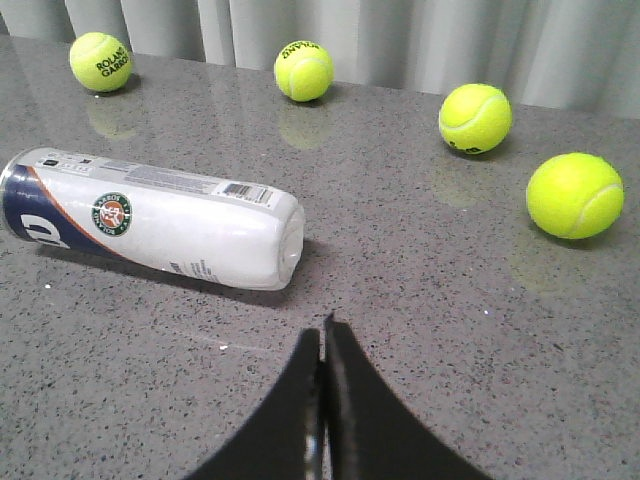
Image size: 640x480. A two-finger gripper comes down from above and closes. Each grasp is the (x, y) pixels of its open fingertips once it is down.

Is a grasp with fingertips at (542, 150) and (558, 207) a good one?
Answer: No

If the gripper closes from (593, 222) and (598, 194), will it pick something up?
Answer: No

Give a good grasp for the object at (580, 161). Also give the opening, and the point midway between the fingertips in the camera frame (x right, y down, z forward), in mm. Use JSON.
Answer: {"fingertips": [[522, 198], [627, 203]], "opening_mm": 78, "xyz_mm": [199, -21, 383]}

